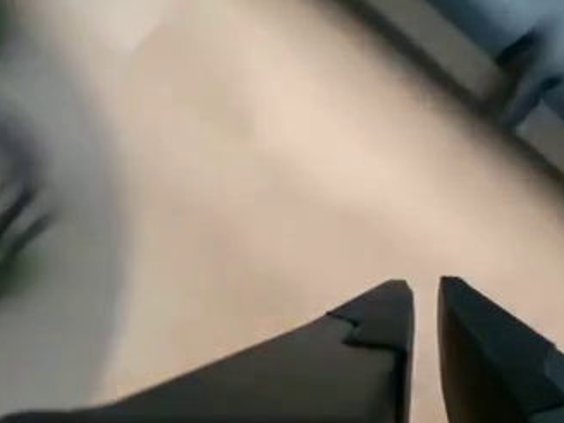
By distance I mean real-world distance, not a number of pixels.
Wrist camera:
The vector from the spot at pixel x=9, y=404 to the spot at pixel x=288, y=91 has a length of 232 millimeters.
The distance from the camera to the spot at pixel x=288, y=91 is 342 millimeters.
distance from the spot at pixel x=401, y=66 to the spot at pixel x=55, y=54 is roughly 203 millimeters
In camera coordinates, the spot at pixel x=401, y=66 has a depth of 346 millimeters.
